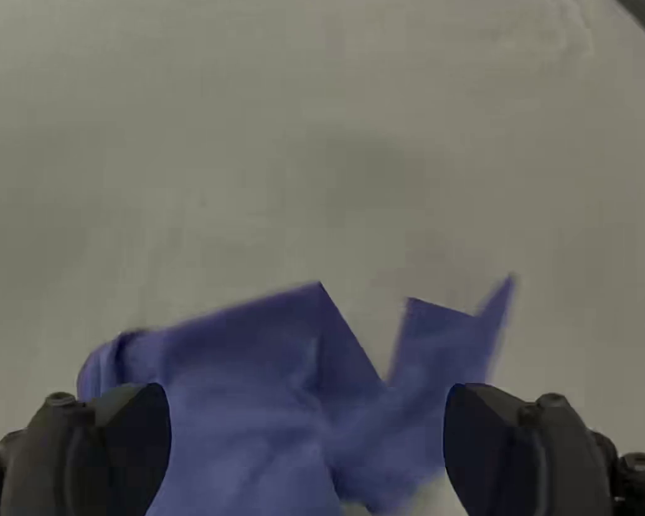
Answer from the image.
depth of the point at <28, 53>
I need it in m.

It's about 0.261 m away.

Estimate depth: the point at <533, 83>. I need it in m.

The point at <533, 83> sits about 0.270 m away.

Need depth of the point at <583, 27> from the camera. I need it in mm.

Looks like 353 mm.

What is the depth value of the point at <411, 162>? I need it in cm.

Maybe 21.7 cm.

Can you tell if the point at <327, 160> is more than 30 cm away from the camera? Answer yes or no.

no

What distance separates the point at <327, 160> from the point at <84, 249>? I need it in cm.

roughly 15.9 cm

